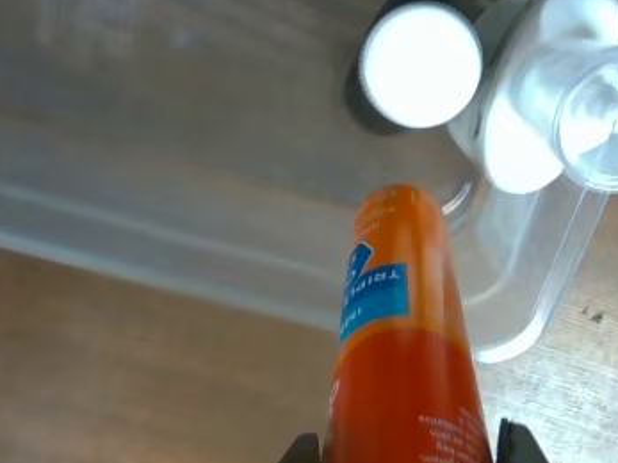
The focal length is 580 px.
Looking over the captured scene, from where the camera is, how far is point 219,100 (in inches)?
10.61

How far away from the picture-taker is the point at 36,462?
13.72 inches

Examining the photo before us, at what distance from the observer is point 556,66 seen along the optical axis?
0.438 ft

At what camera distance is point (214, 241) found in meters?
0.292

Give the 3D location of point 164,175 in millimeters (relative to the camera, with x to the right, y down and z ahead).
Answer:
(-67, -26, 284)

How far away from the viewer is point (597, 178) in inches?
4.75

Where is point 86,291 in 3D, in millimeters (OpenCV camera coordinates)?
(-112, 31, 308)

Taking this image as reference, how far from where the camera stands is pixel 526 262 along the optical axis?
0.191 metres

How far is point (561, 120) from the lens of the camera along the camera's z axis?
122 millimetres

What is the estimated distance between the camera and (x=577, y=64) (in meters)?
0.125

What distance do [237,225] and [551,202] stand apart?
0.154 meters

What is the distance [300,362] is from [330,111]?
0.435 feet

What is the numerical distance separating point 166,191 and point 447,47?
179 mm

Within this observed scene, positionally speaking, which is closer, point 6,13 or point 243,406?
point 6,13

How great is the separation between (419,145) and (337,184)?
0.043 m

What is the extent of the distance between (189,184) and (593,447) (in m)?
0.262

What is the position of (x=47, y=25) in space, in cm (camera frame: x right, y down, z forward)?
(-11.2, -8.9, 26.8)

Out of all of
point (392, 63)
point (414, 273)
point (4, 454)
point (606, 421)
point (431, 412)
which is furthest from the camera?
point (4, 454)

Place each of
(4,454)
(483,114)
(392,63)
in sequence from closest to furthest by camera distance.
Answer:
1. (392,63)
2. (483,114)
3. (4,454)

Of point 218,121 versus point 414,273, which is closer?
point 414,273

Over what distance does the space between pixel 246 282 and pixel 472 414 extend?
220 mm

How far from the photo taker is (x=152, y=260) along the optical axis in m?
0.299

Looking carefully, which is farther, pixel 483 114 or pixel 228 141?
pixel 228 141
